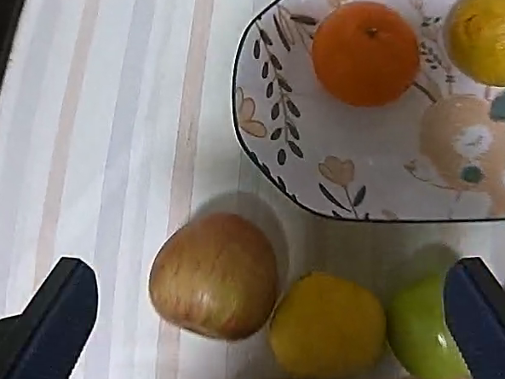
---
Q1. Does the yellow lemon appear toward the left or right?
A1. right

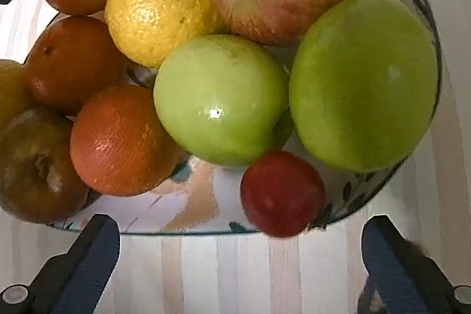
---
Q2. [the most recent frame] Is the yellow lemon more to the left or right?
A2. left

